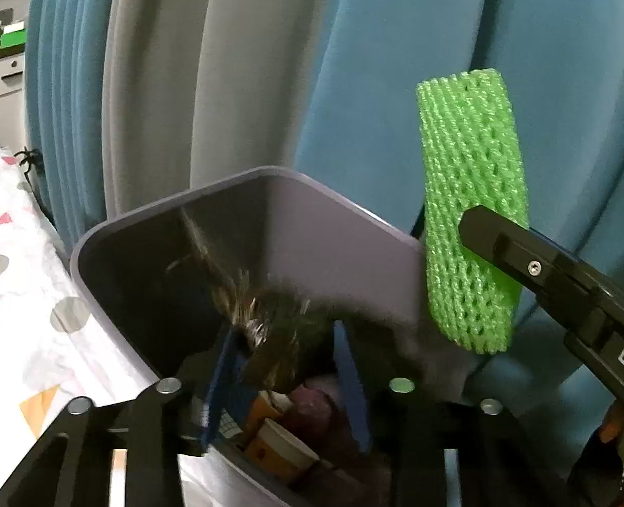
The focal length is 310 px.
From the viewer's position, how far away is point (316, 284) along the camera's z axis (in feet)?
1.06

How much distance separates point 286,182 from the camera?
28.7 cm

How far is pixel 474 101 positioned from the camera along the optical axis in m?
0.10

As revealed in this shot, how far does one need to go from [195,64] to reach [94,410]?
324 mm

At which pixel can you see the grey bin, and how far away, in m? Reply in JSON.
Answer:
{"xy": [122, 254], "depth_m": 0.176}

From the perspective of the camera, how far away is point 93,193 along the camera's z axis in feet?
1.34

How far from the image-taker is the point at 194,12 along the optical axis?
22.8cm

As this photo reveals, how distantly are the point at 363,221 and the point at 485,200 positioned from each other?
0.522 feet

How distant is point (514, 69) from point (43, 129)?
1.01 metres

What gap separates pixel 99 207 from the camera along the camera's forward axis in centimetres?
42.7

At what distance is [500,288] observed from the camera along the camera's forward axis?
119mm

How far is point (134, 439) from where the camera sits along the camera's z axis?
0.05m

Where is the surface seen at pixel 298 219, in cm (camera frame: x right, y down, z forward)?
(-1.3, -3.3, 30.1)

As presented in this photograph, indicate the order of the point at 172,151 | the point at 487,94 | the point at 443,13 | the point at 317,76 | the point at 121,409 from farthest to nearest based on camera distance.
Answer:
the point at 172,151 → the point at 317,76 → the point at 443,13 → the point at 487,94 → the point at 121,409

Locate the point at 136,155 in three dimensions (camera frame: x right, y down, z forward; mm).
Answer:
(-209, -119, 315)

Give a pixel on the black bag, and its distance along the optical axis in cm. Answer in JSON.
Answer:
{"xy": [275, 330], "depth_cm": 11.6}

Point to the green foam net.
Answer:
[467, 153]

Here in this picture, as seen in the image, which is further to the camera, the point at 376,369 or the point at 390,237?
the point at 390,237

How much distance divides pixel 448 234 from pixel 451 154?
0.04 meters

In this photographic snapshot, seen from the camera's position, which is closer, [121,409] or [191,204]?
[121,409]
